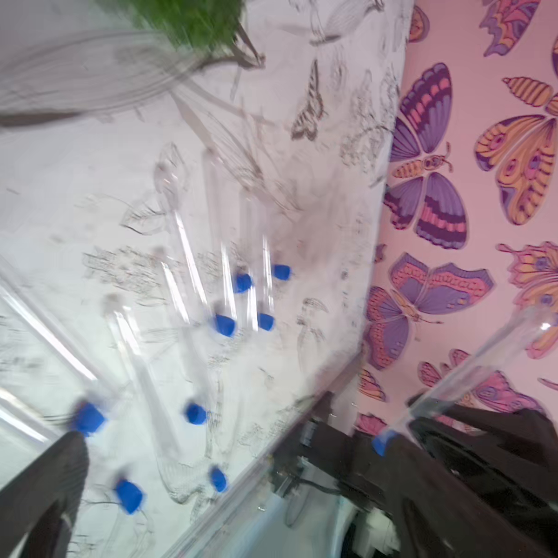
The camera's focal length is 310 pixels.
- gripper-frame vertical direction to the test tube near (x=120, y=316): down
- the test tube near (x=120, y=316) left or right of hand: left
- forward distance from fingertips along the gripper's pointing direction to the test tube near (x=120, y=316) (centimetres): 11.4
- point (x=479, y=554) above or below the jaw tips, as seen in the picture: below
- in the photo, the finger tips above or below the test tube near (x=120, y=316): below
